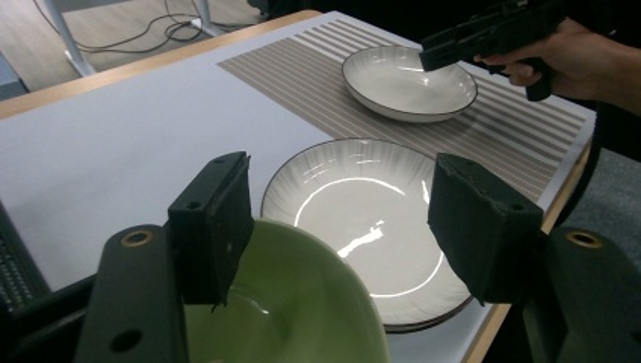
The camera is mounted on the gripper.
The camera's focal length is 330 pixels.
d(the green bowl @ (303, 301), the point at (316, 330)) - 1.7 centimetres.
camera distance the point at (398, 291) minus the green bowl @ (303, 301) - 8.3 centimetres.
camera range to the point at (226, 32) - 207.8 centimetres.
depth reading for the point at (239, 139) - 37.5 centimetres.
camera-to-point at (316, 330) distance - 16.6 centimetres.
